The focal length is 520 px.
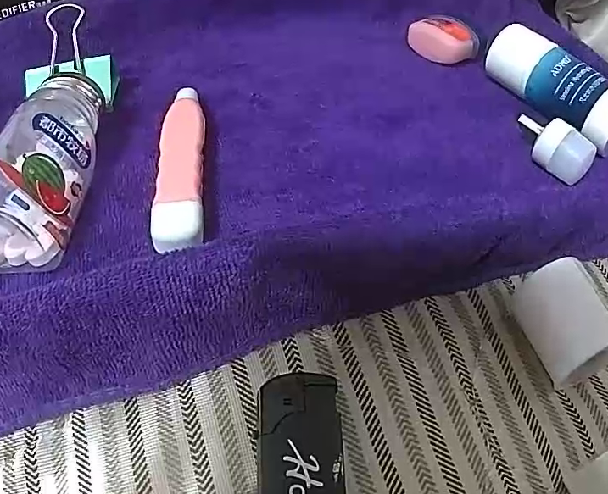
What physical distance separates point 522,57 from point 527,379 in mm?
166

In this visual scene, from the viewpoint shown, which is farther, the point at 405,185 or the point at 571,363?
the point at 405,185

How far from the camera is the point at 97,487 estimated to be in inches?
4.56

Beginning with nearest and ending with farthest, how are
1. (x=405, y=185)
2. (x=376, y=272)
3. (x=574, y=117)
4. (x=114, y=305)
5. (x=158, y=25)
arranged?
(x=114, y=305), (x=376, y=272), (x=405, y=185), (x=574, y=117), (x=158, y=25)

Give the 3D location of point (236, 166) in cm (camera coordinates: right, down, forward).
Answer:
(-2.5, -3.1, 19.3)

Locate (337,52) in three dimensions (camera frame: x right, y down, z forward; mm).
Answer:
(17, -104, 262)

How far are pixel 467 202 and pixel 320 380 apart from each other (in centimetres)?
6.4

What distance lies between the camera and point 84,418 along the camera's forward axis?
0.129 m

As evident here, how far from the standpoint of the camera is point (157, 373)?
132mm

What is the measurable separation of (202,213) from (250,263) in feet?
0.156

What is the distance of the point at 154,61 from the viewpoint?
0.249 meters

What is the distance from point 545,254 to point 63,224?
0.518ft

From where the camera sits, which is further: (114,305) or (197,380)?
(197,380)

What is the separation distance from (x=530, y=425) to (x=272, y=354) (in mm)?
79

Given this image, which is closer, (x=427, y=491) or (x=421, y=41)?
(x=427, y=491)

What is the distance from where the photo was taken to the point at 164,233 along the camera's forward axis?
157 mm

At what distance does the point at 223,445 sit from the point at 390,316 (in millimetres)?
64

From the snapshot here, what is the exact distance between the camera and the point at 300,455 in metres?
0.117

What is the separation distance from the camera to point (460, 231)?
0.137m

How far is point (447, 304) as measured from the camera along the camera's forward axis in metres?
0.163

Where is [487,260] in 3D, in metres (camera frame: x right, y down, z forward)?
(0.056, 0.002, 0.153)

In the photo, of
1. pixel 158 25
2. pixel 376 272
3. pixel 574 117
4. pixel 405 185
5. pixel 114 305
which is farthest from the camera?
pixel 158 25

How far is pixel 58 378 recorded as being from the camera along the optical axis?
0.401 feet
